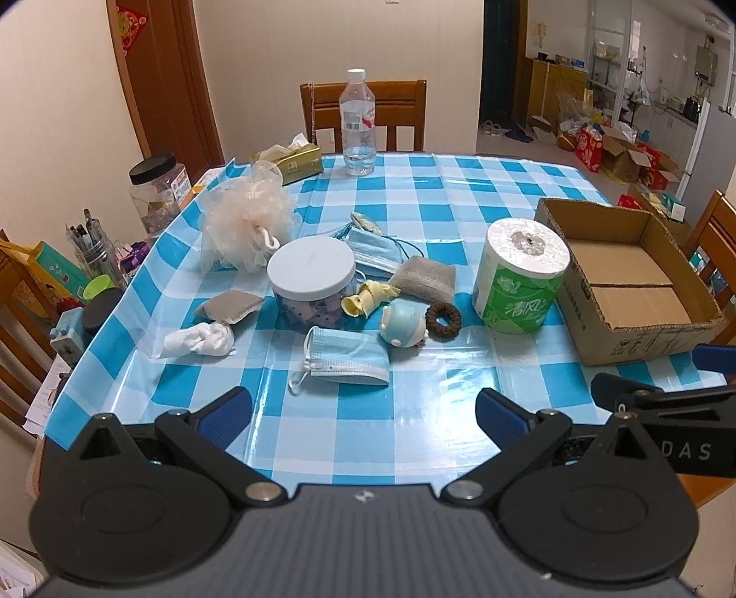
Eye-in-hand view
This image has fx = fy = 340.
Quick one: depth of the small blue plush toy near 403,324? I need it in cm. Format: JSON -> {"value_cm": 34.8}
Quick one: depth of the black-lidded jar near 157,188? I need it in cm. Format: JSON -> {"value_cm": 49.2}
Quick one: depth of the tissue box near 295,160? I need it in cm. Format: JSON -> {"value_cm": 64.2}
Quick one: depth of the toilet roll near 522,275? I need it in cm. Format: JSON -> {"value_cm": 31.8}
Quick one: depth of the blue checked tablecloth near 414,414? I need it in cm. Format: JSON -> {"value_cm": 32.2}
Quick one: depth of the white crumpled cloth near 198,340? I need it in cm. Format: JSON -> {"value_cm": 36.7}
